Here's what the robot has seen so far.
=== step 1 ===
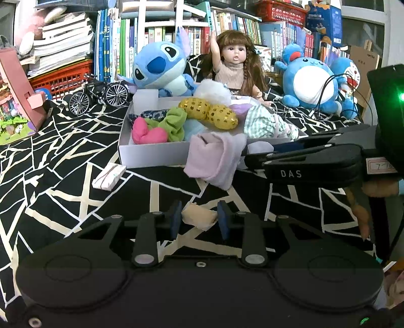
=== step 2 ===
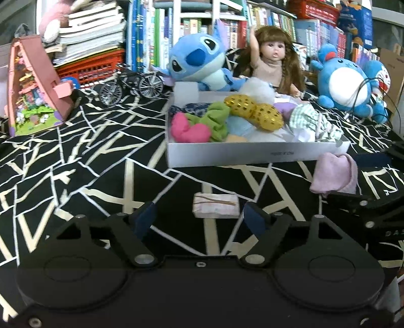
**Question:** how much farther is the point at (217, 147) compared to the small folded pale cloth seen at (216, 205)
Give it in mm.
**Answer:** 42 mm

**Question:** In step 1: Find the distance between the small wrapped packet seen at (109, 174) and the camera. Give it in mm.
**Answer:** 208 mm

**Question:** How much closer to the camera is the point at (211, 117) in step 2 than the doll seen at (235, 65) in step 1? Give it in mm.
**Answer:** 240 mm

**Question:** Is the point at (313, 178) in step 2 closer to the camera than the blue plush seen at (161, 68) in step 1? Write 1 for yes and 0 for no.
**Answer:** 1

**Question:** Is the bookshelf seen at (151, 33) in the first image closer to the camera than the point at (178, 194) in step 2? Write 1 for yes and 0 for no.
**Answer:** 0

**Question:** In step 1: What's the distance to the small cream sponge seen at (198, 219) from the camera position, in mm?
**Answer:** 155 mm

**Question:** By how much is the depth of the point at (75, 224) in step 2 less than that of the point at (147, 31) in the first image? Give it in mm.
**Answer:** 380 mm

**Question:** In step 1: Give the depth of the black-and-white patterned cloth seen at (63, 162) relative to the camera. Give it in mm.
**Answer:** 235 mm

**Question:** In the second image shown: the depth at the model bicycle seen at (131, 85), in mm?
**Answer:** 439 mm

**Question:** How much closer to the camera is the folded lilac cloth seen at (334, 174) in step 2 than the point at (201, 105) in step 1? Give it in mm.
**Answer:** 129 mm

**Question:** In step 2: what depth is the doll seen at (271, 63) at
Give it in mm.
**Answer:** 440 mm

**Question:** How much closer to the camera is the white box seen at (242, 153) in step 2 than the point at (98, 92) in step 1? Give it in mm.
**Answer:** 207 mm

